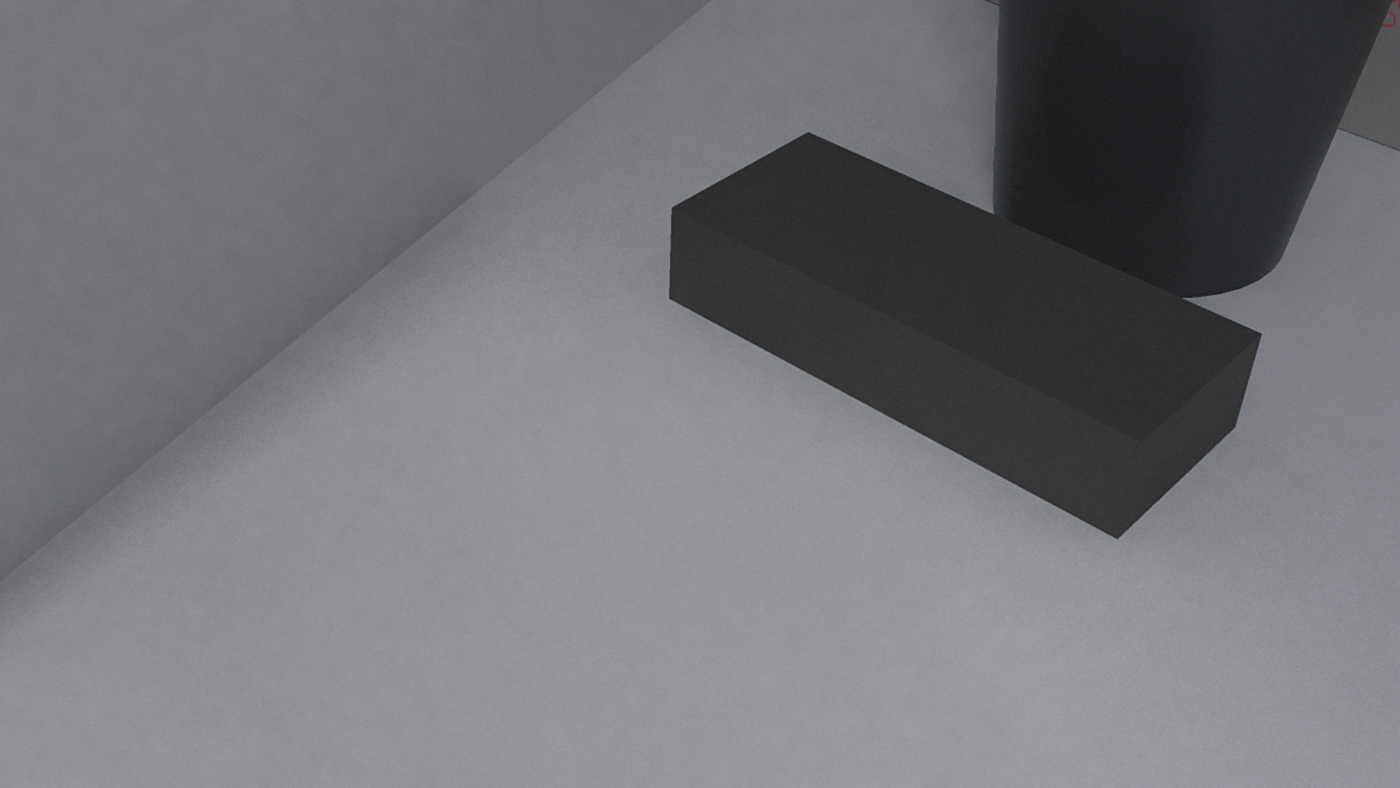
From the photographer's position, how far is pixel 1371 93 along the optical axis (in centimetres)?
36.2

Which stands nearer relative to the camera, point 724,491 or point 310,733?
point 310,733

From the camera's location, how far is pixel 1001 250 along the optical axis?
0.960 ft

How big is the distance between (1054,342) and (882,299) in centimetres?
2.8

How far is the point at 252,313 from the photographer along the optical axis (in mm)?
284

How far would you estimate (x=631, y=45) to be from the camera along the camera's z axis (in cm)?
38.1

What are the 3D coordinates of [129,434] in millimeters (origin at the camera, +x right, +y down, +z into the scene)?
(-88, 6, 265)

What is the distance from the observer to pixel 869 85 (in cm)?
38.0

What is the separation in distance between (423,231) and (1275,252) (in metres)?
0.160

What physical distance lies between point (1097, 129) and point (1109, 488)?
7.2 cm

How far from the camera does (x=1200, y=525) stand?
0.267m

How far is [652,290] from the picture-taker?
31.4 cm

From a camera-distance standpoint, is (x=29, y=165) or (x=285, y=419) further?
(x=285, y=419)

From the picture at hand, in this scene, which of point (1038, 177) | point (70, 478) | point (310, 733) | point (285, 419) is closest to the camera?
point (310, 733)

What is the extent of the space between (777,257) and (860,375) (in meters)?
0.024

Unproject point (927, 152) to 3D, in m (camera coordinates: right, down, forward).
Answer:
(0.047, -0.050, 0.358)

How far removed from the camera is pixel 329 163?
0.954 feet

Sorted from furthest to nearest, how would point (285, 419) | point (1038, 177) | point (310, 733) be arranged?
point (1038, 177) > point (285, 419) > point (310, 733)

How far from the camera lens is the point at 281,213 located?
0.928ft

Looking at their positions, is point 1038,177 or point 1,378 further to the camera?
point 1038,177

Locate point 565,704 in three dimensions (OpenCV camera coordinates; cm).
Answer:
(-1.8, 4.2, 23.4)

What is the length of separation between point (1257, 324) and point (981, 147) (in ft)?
0.246

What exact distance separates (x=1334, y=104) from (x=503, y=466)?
15.6cm
